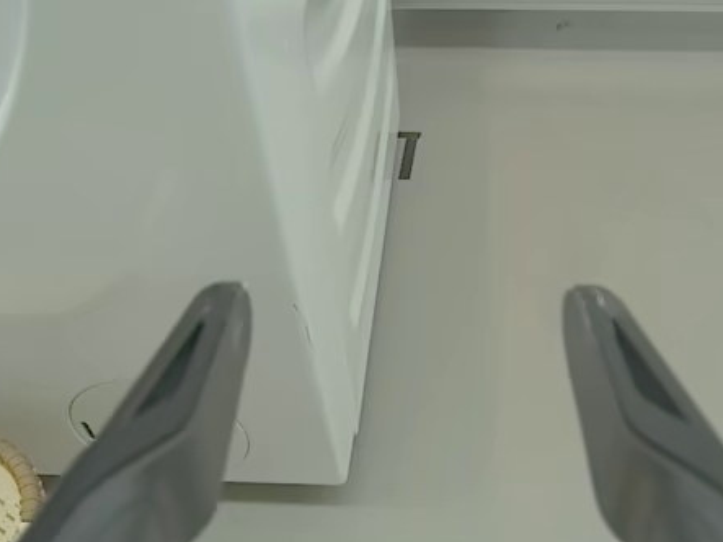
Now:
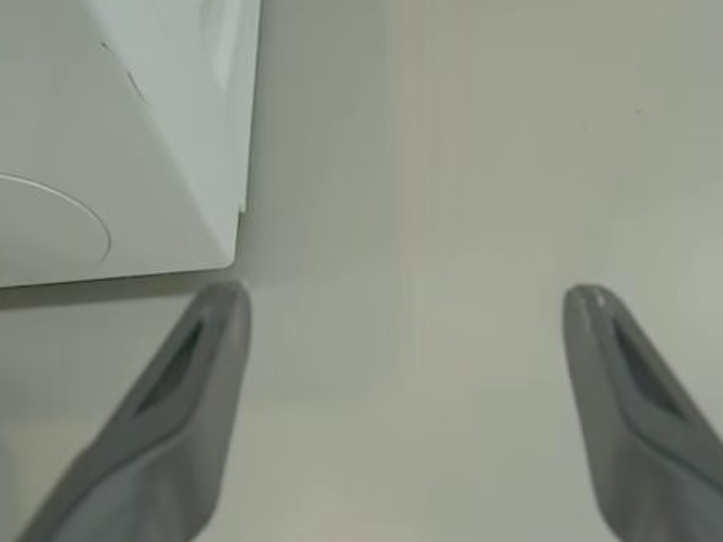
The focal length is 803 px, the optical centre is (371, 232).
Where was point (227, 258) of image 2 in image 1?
[341, 476]
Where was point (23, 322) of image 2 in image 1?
hidden
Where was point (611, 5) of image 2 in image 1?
[689, 280]
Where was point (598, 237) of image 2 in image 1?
hidden
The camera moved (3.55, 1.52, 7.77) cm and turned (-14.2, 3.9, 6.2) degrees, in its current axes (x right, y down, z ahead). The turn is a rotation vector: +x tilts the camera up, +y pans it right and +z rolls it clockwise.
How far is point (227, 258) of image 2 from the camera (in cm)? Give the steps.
Match in image 1: (341, 476)
Lens distortion: small
Without the rotation = (341, 476) rotated by (14.2, -3.9, -6.2) degrees = (303, 275)
Disparity in x = 303 − 227 = 76 px
Pixels from centre = 303 − 371 = -68 px
Depth = (focal length × move right − pixels from centre × move ahead) ÷ disparity = (803 × 3.55 − (-68) × 7.77) ÷ 76 = (2850.65 − (-528.36)) ÷ 76 = 3379.01 ÷ 76 = 44.5 cm
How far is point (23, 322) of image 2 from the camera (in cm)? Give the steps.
Match in image 1: hidden, so can't triangulate
Depth by eye ≈ 46.9 cm
